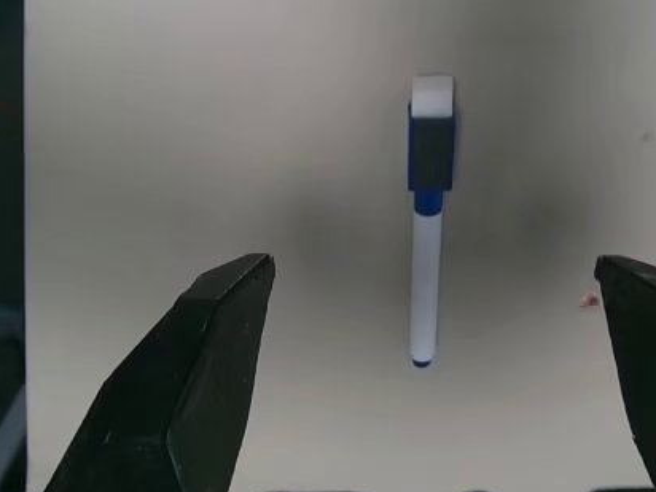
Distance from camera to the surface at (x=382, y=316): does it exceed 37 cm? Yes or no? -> No
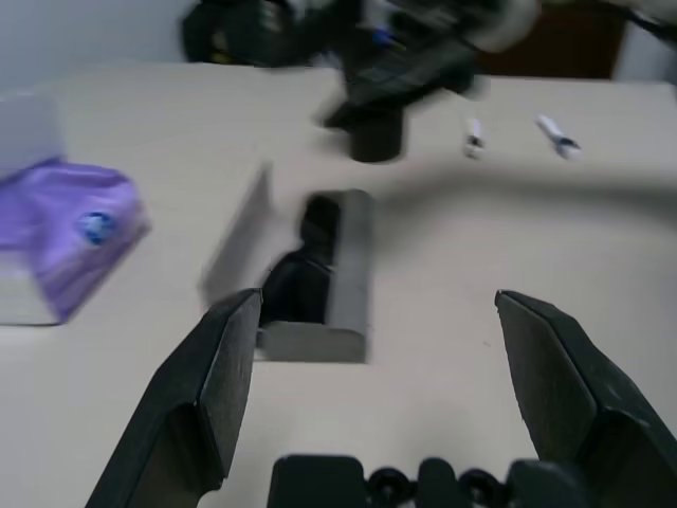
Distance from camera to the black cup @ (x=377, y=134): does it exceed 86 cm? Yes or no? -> No
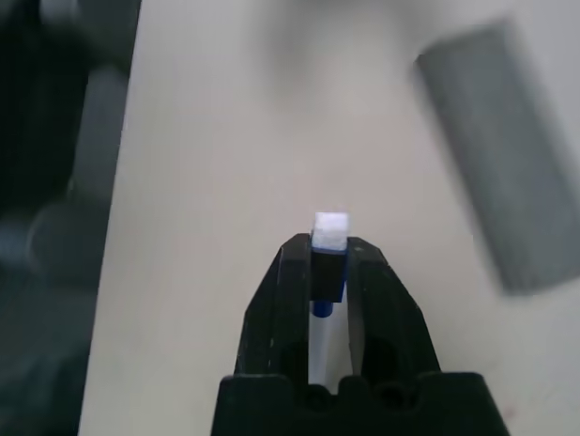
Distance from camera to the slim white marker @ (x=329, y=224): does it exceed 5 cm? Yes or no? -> Yes
